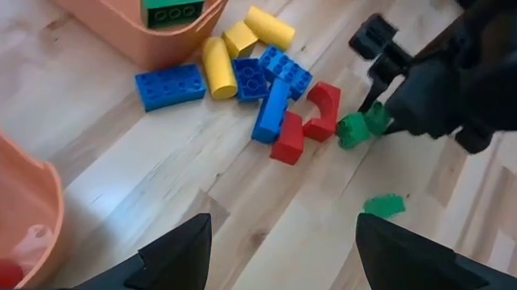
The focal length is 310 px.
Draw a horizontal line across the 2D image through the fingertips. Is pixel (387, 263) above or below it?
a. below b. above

a

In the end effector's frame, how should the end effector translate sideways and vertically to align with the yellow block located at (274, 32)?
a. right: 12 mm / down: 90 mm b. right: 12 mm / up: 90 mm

b

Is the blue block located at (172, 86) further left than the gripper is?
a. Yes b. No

a

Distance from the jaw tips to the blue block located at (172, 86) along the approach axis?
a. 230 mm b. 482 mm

a

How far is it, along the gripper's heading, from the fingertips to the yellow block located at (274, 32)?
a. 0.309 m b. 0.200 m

a

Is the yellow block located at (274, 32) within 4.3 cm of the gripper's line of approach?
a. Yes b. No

b

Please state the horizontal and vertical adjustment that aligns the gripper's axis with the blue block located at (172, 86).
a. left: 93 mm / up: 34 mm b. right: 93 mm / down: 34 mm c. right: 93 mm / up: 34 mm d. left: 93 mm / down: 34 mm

a

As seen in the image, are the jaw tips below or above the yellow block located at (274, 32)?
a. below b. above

a

